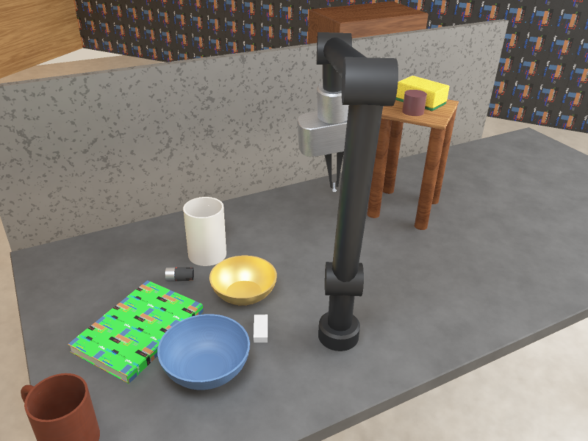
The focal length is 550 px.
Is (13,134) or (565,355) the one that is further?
(565,355)

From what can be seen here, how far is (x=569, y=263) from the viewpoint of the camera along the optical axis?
3.625 feet

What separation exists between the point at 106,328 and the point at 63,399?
164 mm

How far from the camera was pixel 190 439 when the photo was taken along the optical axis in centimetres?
75.3

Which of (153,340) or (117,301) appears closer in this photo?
(153,340)

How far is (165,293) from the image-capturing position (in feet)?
3.202

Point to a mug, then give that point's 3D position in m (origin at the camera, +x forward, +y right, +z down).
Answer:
(205,231), at (1.028, -0.167, 0.020)

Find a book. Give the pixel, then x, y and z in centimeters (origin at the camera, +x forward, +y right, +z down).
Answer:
(133, 331), at (89.7, -26.4, 18.2)

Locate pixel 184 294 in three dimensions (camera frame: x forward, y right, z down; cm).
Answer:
(100.2, -20.2, 13.5)

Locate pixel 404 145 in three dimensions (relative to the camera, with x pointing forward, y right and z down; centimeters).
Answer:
(172.1, 34.8, -23.7)

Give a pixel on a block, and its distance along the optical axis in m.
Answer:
(260,328), 0.916 m

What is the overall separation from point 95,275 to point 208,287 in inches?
8.71

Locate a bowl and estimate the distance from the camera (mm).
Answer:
[203, 351], 881 mm

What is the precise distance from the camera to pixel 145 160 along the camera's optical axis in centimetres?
133.3

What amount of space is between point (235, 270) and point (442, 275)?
1.319 ft

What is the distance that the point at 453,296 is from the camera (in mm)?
1013

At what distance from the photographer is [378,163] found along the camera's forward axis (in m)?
1.154

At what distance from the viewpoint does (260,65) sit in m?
1.351

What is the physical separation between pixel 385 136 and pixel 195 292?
0.493m

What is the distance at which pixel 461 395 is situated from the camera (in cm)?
190.6

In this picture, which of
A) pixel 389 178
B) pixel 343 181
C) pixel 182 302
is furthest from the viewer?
pixel 389 178
